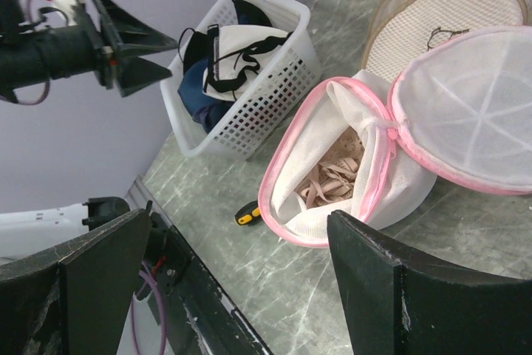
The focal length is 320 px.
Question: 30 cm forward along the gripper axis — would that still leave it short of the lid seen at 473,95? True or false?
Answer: False

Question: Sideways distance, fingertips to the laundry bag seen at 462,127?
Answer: The lateral shift required before the jaws line up with the laundry bag seen at 462,127 is 19.9 cm right.

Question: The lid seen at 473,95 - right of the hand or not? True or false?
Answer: True

